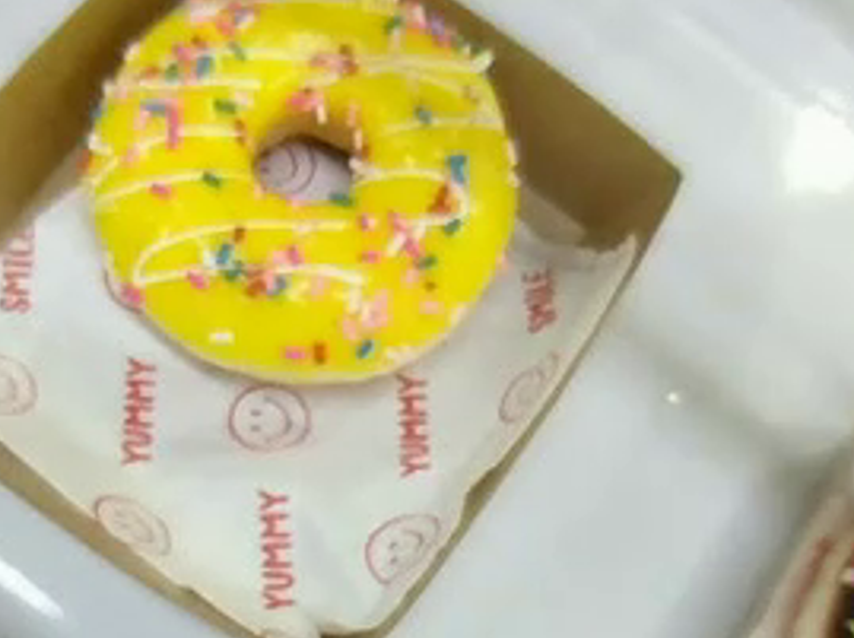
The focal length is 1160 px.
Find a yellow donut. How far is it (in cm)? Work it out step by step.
Pixel: (280, 290)
Edges: (91, 147), (511, 212)
Size in pixels = √((511 - 91)² + (212 - 147)²) = 425 px
Real size ≈ 8.9 cm
Distance = focal length · real size / size in pixels = 1160 · 8.9 / 425 = 24.3 cm
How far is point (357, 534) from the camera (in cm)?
23.9
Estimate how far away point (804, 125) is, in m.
0.280
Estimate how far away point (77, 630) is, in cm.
23.4
